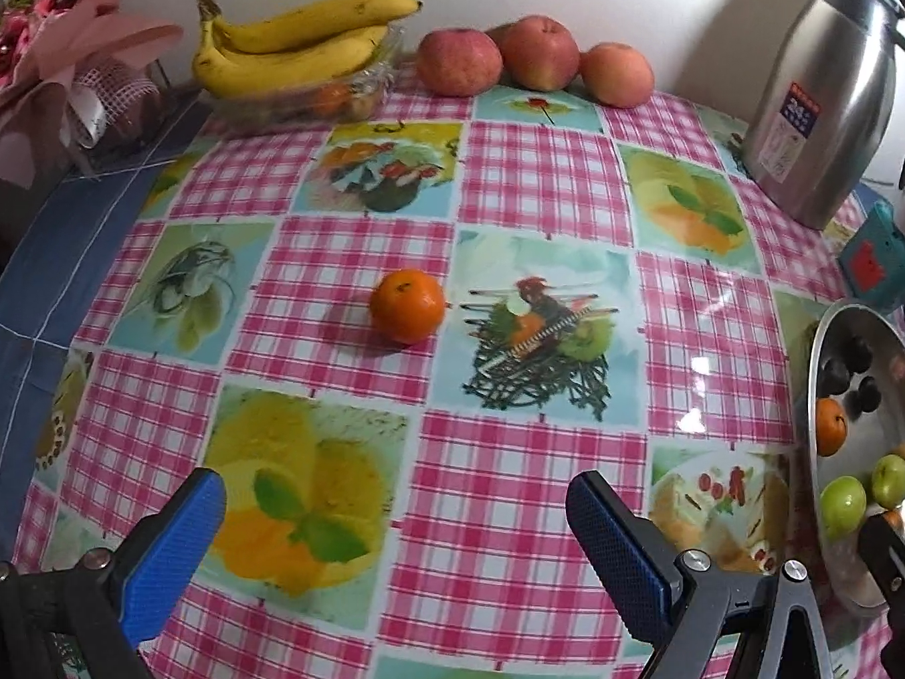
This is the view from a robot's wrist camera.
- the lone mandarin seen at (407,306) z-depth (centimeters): 20.5
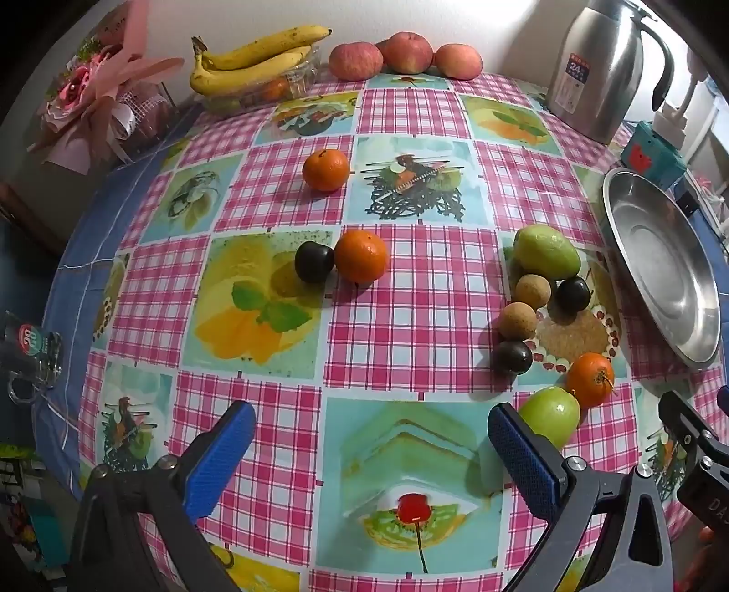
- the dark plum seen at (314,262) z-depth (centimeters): 18.1
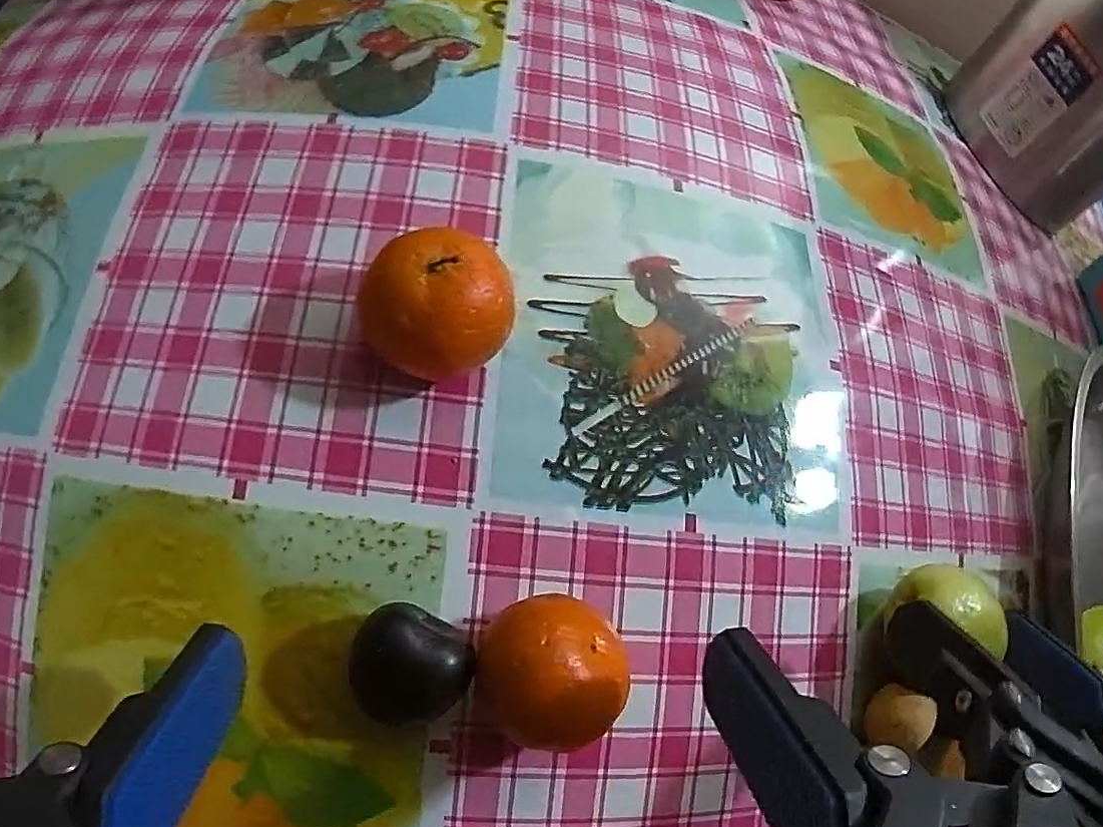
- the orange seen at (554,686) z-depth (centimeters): 12.2
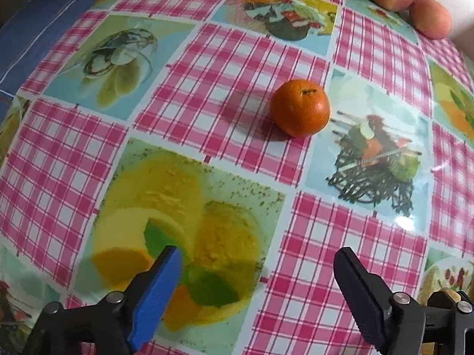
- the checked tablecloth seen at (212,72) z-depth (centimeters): 17.3
